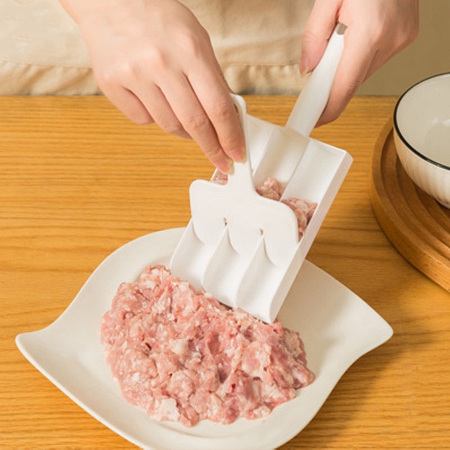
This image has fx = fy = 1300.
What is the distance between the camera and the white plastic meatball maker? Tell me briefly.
It's 107.2 cm away.
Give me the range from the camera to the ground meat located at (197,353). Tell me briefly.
It's about 106.0 cm away.
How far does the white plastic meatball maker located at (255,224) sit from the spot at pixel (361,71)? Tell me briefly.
Straight line: 15.8 cm.
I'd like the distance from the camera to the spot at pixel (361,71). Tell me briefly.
109.1 cm from the camera.
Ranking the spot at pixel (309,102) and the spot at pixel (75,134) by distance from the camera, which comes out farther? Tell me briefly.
It's the spot at pixel (75,134).
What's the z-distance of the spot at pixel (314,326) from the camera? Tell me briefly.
Around 111.3 cm.
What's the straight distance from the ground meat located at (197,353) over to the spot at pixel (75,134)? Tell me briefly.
~34.3 cm
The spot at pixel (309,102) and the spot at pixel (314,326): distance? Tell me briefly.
It comes to 19.3 cm.
